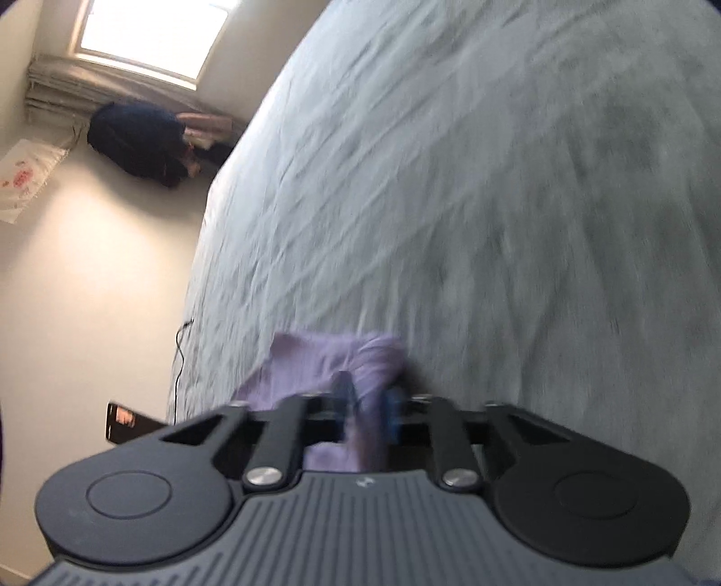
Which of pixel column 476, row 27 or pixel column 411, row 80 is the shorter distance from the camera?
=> Pixel column 476, row 27.
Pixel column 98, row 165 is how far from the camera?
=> 193.1 cm.
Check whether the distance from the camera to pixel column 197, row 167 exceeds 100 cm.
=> Yes.
